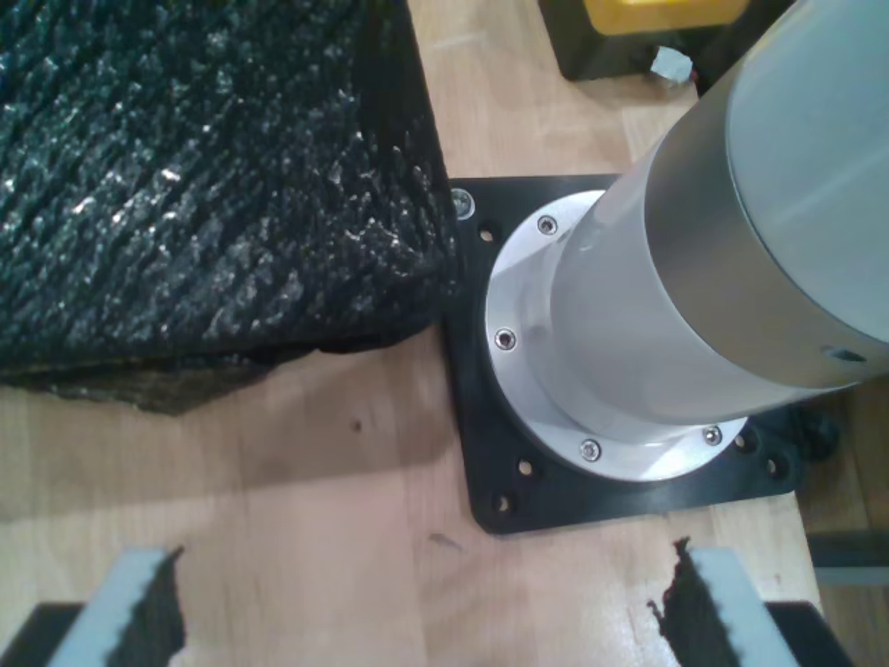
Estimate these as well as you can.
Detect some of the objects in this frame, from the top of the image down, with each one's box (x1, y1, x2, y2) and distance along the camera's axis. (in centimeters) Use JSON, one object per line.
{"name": "yellow and black device", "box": [539, 0, 793, 83], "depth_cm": 36.8}
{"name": "black plastic-wrapped box", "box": [0, 0, 460, 413], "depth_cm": 22.7}

